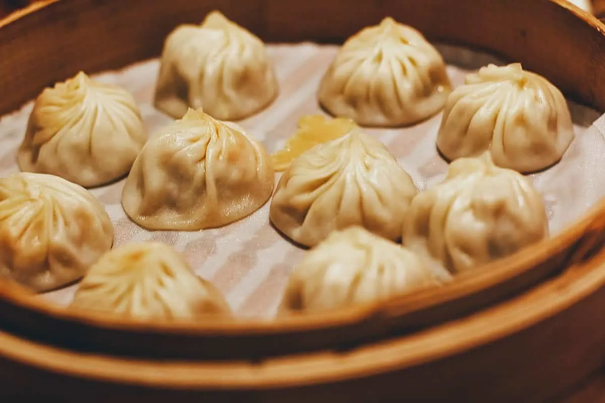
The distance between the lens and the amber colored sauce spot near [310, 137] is 42.4 cm.
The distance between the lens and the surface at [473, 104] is 39.7 cm.
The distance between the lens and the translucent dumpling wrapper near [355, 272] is 31.9 cm.
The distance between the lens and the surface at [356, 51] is 43.9 cm.
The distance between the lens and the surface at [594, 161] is 38.9 cm.
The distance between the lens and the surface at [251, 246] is 37.5 cm.
